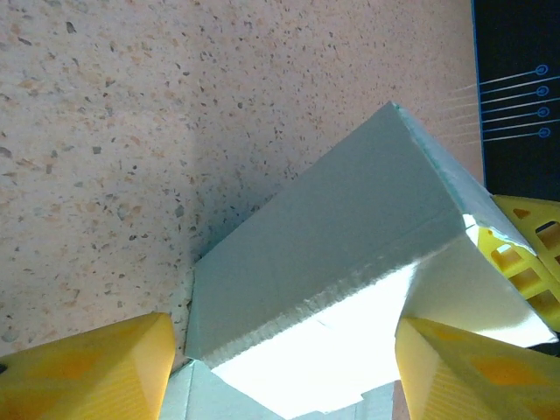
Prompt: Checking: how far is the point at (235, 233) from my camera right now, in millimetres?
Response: 136 mm.

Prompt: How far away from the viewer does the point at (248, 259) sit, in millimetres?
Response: 121 mm.

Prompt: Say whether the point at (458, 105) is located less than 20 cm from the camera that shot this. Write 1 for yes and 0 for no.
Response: 0

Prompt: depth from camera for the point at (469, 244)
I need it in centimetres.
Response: 7.5 cm.

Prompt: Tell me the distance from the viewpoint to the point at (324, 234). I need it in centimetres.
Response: 10.0 cm.

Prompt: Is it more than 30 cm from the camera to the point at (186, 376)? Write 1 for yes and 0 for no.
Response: 0

